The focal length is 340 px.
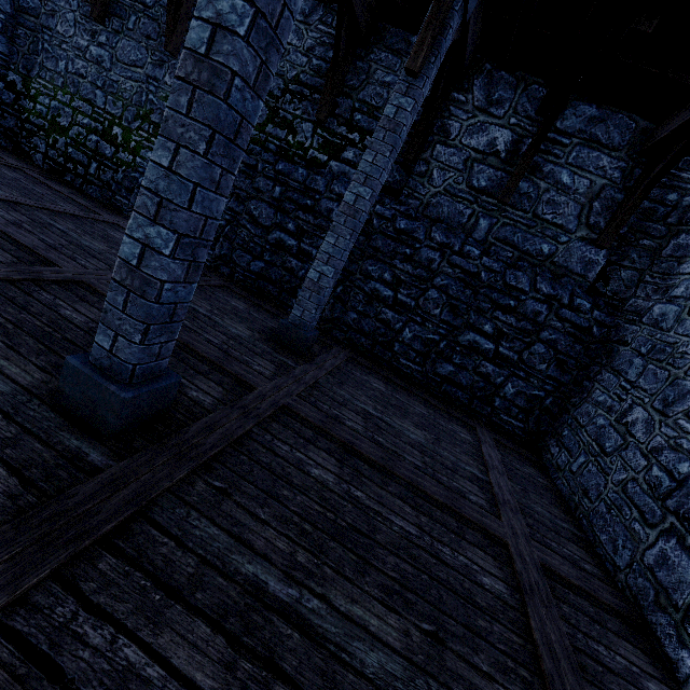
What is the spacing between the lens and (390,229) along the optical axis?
6.92 metres

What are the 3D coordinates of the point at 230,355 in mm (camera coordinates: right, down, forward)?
(-1461, 130, 4391)

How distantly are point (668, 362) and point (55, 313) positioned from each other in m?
7.40

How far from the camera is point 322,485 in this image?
2928 mm

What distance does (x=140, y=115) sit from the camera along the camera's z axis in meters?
8.51

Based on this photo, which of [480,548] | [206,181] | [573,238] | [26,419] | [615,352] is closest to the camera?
[206,181]

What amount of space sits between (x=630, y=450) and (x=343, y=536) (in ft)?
13.9

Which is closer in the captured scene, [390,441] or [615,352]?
[390,441]

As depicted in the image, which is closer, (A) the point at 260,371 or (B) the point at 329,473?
(B) the point at 329,473

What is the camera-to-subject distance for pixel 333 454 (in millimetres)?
3428

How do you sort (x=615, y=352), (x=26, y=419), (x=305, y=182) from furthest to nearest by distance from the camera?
(x=305, y=182) > (x=615, y=352) > (x=26, y=419)

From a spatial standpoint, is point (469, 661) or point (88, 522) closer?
point (88, 522)

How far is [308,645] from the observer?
5.78 ft

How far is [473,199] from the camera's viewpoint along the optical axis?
267 inches

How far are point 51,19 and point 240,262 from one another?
27.2 ft

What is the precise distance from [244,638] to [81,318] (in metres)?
3.36

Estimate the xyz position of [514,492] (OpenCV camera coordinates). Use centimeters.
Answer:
(226, 196, 459)

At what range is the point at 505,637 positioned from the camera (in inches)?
93.4

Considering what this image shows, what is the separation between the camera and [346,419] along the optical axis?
4.23 m

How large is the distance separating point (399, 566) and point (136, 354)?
2.36 m

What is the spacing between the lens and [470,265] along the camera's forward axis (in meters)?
6.64

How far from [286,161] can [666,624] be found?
358 inches

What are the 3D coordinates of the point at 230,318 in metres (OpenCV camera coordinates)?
(-1.86, -0.43, 5.58)
